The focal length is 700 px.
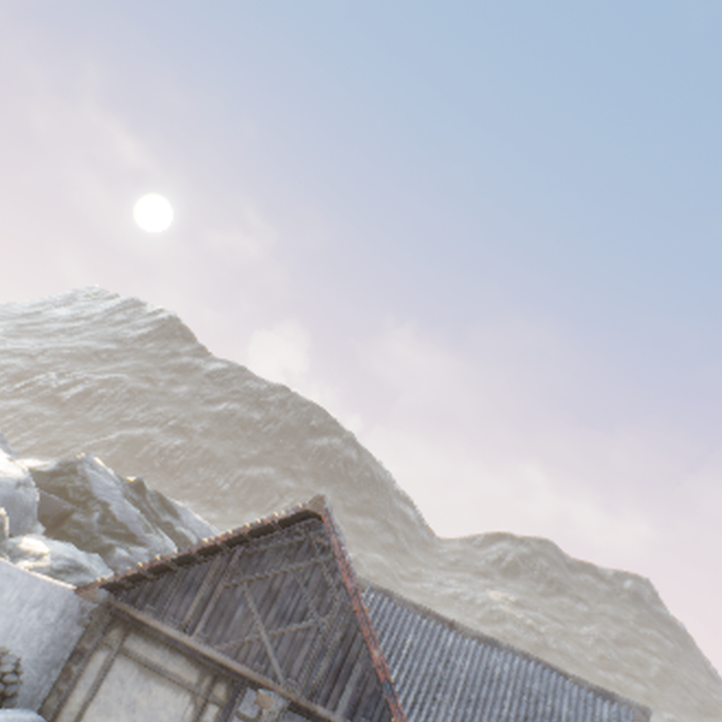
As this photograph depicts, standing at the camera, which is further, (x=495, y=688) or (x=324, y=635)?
(x=495, y=688)

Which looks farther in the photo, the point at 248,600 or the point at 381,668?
the point at 248,600

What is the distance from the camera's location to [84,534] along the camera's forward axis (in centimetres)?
2817

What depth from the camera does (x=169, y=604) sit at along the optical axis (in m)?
11.7

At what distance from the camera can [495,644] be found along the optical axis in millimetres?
17697

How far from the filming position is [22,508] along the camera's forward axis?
76.7ft

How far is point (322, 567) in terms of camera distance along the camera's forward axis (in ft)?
38.8

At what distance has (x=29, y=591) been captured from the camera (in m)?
10.8

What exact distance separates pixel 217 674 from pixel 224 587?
1.39 metres

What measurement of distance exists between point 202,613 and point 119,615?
1545 mm

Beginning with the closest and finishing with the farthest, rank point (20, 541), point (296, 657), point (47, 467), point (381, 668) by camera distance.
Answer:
point (381, 668) < point (296, 657) < point (20, 541) < point (47, 467)

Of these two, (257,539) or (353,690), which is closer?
(353,690)

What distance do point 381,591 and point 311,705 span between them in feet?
25.2

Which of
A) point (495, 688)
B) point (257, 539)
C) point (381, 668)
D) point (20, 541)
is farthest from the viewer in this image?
point (20, 541)

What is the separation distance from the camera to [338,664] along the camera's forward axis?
11.2 metres

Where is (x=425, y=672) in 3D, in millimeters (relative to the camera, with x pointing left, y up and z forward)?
(-1505, -7479, 16551)

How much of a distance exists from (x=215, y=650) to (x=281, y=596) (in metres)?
1.36

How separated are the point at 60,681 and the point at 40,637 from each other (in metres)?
0.90

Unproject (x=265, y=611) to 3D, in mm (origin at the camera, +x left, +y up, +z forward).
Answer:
(1617, -4244, 11602)

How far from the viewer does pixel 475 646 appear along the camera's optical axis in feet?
57.6

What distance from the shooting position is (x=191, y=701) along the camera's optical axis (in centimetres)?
1128

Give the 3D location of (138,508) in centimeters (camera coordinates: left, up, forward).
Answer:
(1020, -687, 3153)

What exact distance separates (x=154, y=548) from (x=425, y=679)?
16.3 metres
